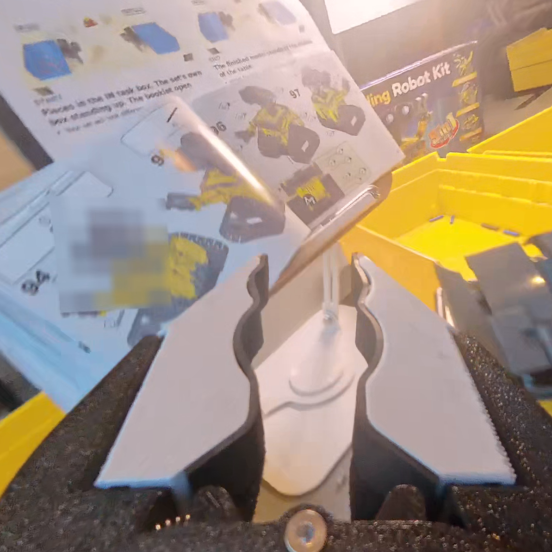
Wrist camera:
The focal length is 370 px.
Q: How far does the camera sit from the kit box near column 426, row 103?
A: 606 mm
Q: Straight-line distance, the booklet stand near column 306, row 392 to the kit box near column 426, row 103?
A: 514 mm
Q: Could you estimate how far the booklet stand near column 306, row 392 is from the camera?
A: 369 mm
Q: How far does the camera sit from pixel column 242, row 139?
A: 297 mm
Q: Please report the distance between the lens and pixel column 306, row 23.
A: 377 mm
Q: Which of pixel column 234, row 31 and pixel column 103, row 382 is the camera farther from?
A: pixel column 234, row 31
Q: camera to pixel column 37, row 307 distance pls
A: 199 mm
